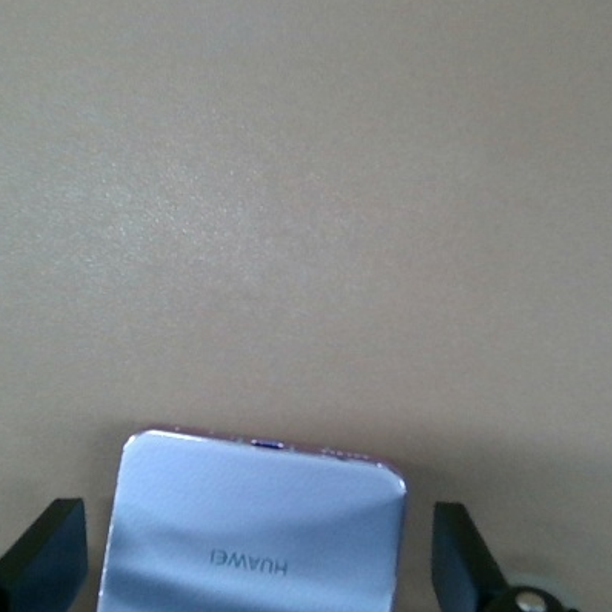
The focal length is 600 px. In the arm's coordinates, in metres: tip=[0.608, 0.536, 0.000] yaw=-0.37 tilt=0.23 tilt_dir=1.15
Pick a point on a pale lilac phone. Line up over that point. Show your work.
Pale lilac phone: pixel (254, 560)
Where the gripper would land: (264, 517)
Offset right in the image ≈ -0.002 m
Offset up in the image ≈ -0.006 m
Image right, in the arm's axes = (cos(yaw), sin(yaw)) = (cos(-0.37), sin(-0.37)) = (0.932, -0.362)
Image up, in the arm's axes = (-sin(yaw), cos(yaw)) = (0.362, 0.932)
Move = offset right × image right + offset up × image up = -0.002 × (0.932, -0.362) + (-0.006) × (0.362, 0.932) = (-0.004, -0.005) m
Target = tip + move = (0.608, 0.536) + (-0.004, -0.005) = (0.604, 0.531) m
Distance to move = √((-0.004)² + (-0.005)²) = 0.006 m
Lined up before the move (within 0.02 m)? 0.006 < 0.02, so yes
